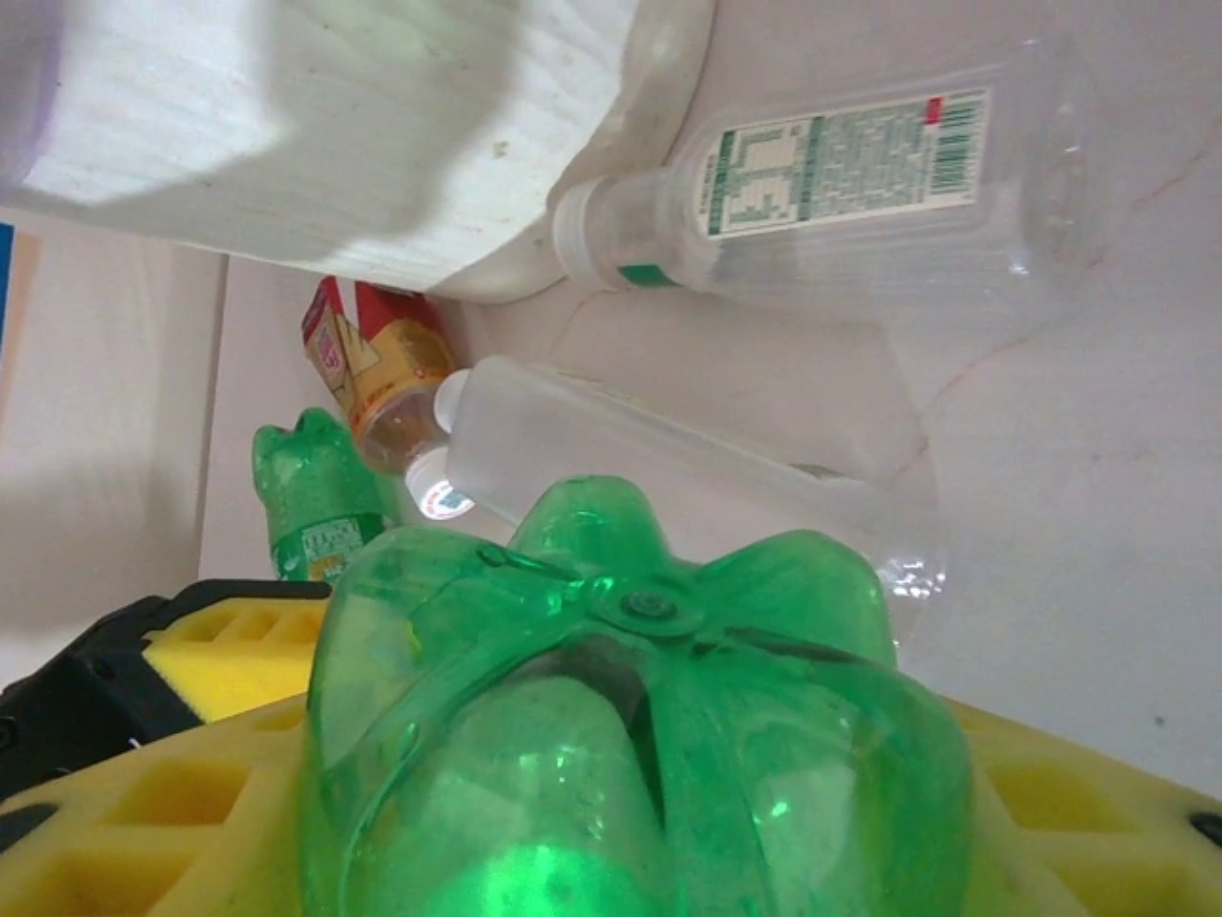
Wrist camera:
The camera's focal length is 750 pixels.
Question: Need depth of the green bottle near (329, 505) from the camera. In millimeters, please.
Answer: 368 mm

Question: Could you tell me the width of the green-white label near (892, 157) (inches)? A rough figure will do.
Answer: 1 in

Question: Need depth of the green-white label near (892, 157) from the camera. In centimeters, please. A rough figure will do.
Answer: 17 cm

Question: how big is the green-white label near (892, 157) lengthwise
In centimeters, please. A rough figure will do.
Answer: 8 cm

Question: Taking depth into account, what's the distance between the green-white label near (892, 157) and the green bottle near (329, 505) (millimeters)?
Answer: 296 mm

